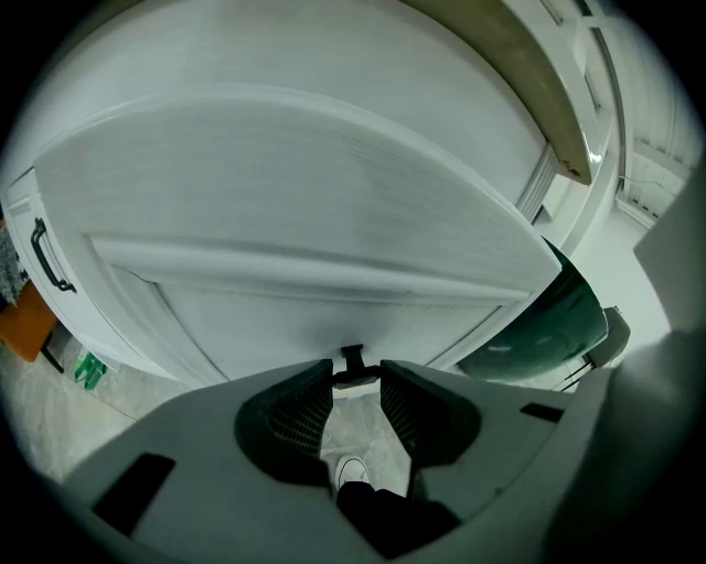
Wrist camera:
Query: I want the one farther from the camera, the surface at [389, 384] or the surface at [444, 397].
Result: surface at [389, 384]
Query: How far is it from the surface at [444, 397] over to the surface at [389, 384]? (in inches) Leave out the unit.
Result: 1.6
